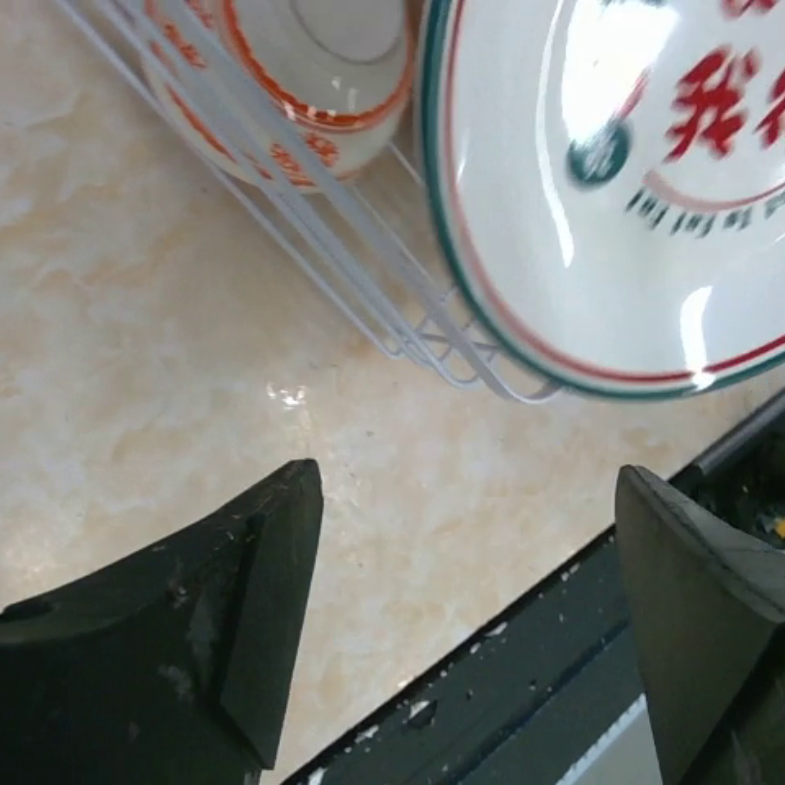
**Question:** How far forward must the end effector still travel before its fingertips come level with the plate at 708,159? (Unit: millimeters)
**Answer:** 90 mm.

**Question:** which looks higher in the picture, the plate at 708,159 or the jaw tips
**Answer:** The plate at 708,159.

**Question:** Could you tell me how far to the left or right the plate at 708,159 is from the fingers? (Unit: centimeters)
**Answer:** Right 6.6 cm.

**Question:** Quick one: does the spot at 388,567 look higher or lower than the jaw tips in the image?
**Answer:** Lower.

